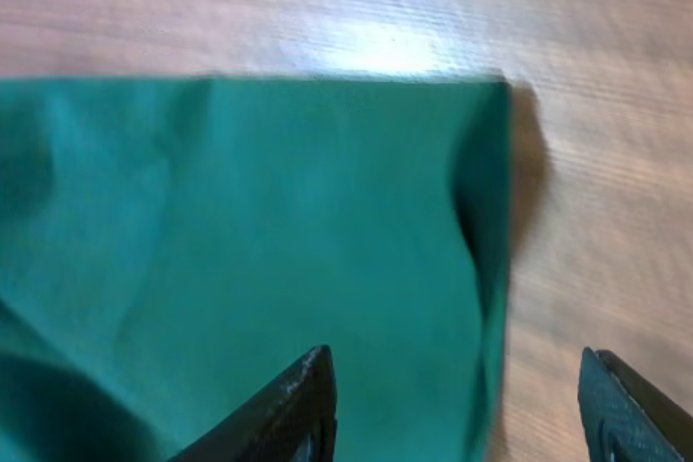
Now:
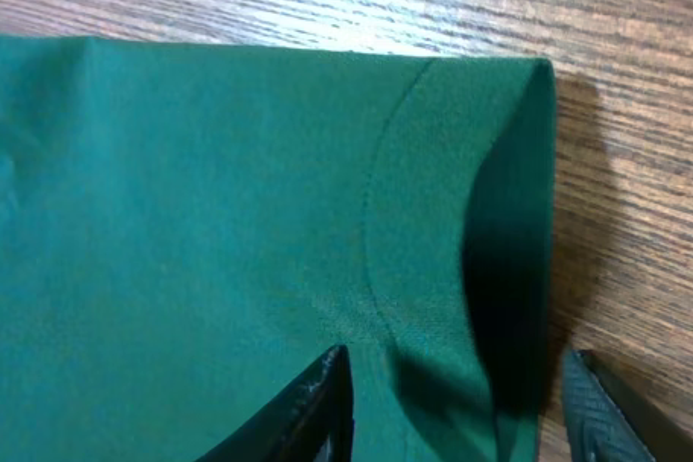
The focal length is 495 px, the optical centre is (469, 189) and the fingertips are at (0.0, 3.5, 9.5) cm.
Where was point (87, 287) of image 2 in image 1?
[221, 242]
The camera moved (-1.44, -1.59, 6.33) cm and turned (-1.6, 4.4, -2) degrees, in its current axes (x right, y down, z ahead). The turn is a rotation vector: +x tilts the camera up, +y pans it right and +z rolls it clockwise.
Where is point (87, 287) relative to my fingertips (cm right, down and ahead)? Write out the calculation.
In image 1: (221, 242)
Lens distortion: small
With the camera's turn undone = (221, 242) rotated by (1.6, -4.4, 2) degrees = (171, 220)
Shift in x = 171 - 87 = 84 px
Pixels from centre = 171 - 469 = -298 px
Depth = (focal length · move right - pixels from centre · move ahead) / shift = (495 · (-1.44) - (-298) · 6.33) / 84 = (-712.8 - (-1886.34)) / 84 = 1173.54 / 84 = 14.0 cm
Right of the camera ≈ -11.0 cm
Down from the camera ≈ 2.8 cm
Offset = (right, down, depth) - fingertips = (-11.0, 2.8, 14.0) - (0.0, 3.5, 9.5) = (-11.0, -0.7, 4.5) cm
Between the fingers? no
